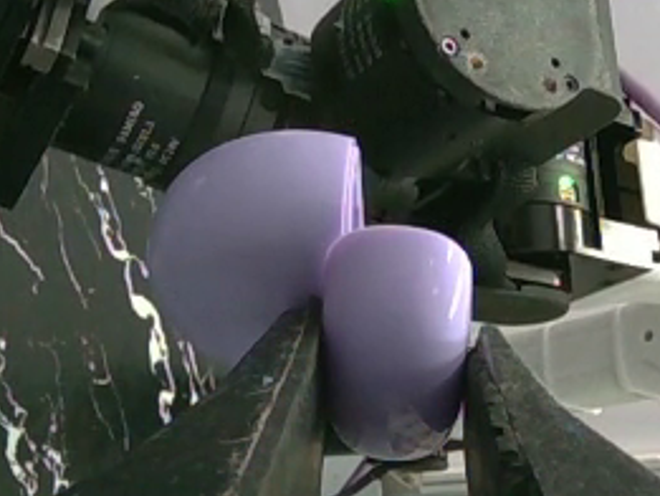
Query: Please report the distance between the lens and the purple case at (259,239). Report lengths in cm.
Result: approximately 14.0 cm
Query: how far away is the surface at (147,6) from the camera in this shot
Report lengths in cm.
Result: approximately 26.3 cm
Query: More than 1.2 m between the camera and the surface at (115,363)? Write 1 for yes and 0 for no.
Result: 0
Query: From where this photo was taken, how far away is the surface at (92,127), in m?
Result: approximately 0.267 m
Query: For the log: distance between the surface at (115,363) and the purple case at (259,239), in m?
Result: approximately 0.385 m
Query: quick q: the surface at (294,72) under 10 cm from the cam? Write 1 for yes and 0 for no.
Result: 0
